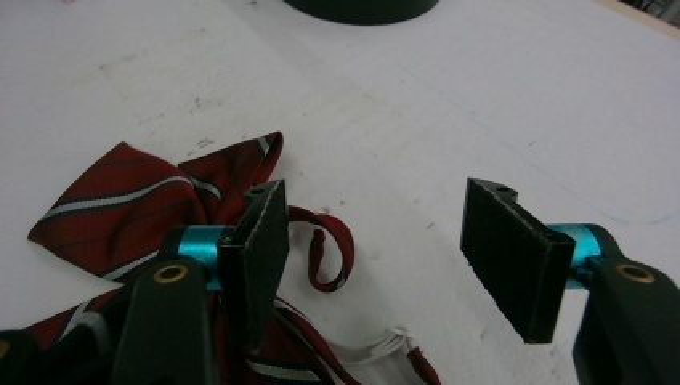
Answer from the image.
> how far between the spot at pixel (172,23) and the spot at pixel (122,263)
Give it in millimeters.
190mm
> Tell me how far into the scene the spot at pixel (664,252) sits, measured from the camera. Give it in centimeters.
17.0cm
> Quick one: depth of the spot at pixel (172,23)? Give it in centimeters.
25.3cm
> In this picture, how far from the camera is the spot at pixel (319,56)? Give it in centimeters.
23.9cm
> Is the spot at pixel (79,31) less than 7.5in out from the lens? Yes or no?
no
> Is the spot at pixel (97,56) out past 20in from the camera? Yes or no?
no
